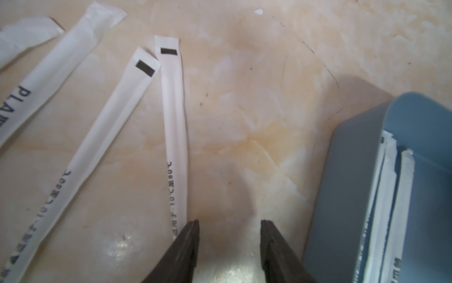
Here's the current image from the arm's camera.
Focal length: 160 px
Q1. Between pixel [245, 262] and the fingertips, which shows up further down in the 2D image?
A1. pixel [245, 262]

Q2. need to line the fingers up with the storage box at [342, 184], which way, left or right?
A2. right

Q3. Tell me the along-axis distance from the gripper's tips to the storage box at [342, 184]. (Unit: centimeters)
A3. about 1.4cm

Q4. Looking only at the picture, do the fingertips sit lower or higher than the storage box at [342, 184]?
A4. lower

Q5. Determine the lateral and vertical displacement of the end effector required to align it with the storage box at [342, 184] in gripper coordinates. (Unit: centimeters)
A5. 7.1cm right, then 2.0cm up

